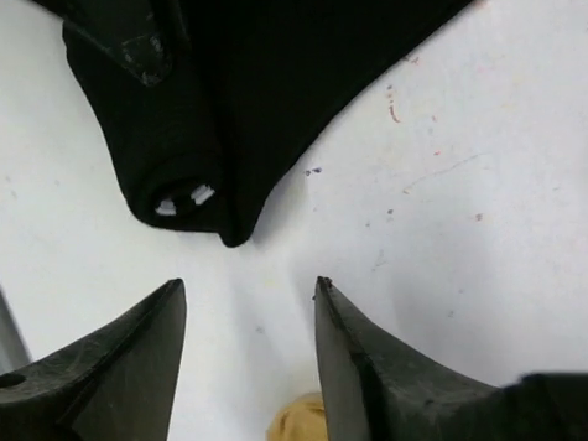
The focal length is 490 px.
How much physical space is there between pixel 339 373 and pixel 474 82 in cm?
12.0

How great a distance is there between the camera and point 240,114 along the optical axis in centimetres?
18.4

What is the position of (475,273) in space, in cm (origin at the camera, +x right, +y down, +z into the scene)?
(6.8, 2.0, 18.7)

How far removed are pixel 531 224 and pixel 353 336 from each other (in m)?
0.11

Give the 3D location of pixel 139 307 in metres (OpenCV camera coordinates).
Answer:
(-0.038, 0.021, 0.115)

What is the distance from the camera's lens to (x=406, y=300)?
0.20m

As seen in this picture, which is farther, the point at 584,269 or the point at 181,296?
the point at 584,269

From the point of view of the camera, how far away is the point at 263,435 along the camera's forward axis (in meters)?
0.23

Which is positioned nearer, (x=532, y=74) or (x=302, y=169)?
(x=532, y=74)

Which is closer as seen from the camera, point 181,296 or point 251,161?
point 181,296

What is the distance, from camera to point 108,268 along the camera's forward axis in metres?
0.23

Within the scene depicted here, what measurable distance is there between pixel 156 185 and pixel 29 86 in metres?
0.10

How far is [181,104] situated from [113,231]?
0.08 metres

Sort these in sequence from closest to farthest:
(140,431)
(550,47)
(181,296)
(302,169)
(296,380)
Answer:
(140,431) → (181,296) → (550,47) → (302,169) → (296,380)

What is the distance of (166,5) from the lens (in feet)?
0.51

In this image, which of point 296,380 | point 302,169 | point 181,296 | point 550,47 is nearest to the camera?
point 181,296

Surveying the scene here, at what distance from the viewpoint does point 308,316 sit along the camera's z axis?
0.21 metres

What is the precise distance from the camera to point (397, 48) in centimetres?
17.1

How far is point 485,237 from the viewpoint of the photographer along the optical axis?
183mm

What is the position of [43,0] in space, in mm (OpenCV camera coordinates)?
(-78, -69, 148)

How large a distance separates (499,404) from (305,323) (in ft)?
0.57

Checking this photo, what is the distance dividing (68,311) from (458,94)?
20.6cm

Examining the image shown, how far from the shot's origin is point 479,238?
0.603 ft
